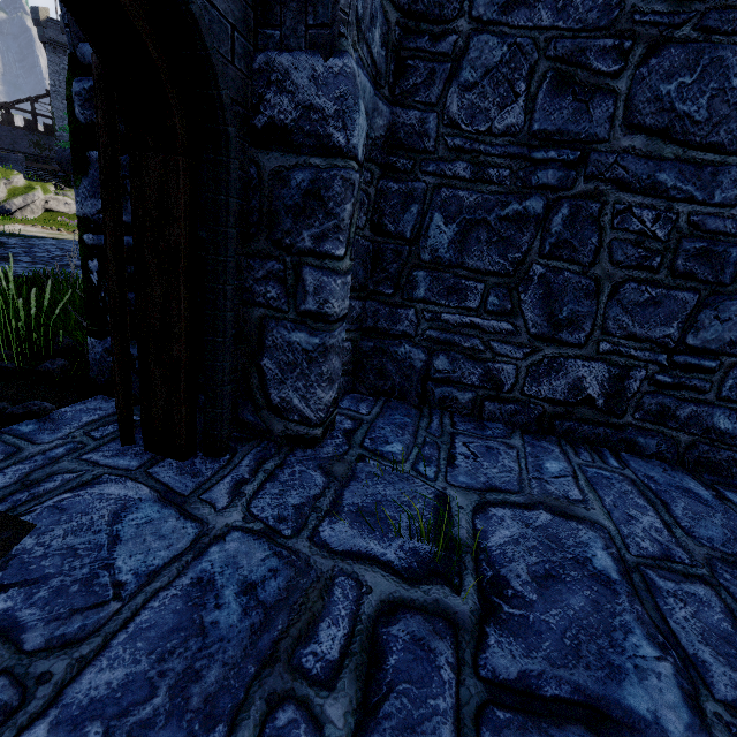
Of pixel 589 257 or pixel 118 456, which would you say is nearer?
pixel 118 456

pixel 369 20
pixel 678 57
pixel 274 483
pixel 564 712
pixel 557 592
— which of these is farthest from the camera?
pixel 678 57

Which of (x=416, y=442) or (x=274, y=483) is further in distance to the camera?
(x=416, y=442)

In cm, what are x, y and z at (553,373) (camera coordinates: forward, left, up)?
(401, -201, -6)

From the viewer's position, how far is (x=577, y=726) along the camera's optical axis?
149 cm

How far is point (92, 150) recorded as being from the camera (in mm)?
2912

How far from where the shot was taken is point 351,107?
7.95 feet

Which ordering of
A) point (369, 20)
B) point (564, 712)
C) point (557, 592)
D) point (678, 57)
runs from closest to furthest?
1. point (564, 712)
2. point (557, 592)
3. point (369, 20)
4. point (678, 57)

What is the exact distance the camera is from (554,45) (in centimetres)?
329

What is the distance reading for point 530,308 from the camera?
3.90 meters

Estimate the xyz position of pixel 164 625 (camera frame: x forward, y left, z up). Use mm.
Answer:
(1622, 900, -1133)

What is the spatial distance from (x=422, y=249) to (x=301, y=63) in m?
2.04

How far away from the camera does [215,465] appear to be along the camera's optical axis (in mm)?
2766

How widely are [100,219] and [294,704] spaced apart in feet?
11.8

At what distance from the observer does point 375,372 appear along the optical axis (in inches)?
177

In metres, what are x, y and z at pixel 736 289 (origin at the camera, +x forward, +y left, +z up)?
(3.41, -3.41, 0.73)

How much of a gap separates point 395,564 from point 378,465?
87cm

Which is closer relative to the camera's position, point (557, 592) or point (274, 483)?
point (557, 592)

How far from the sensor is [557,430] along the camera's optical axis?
4.15 metres

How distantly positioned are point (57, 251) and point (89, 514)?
13.1 meters

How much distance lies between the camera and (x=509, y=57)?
11.1 ft

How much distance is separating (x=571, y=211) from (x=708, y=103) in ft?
4.11

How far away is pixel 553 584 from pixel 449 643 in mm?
816
